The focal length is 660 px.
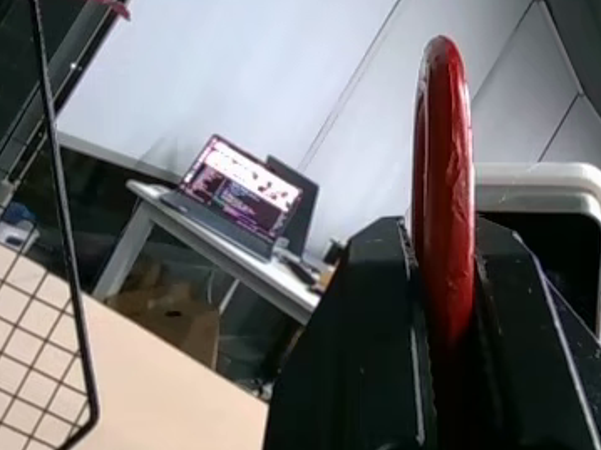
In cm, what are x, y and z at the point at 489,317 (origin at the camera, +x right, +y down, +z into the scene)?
(1.9, 0.9, 6.5)

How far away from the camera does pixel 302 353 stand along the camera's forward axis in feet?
0.221

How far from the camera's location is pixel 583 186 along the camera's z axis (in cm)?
14.4

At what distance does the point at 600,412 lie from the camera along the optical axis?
6.0cm

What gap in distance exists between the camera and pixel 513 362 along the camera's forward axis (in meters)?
0.061

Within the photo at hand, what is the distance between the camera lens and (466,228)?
0.070 metres

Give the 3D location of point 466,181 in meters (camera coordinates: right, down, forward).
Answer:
(0.018, -0.005, 0.070)

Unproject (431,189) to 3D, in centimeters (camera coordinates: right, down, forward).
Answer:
(1.4, -0.4, 7.0)

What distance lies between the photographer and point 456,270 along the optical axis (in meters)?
0.069

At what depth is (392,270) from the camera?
0.238 ft

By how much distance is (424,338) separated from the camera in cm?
6.5

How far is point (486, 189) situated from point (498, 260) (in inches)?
3.21

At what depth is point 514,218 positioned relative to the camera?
0.148 meters
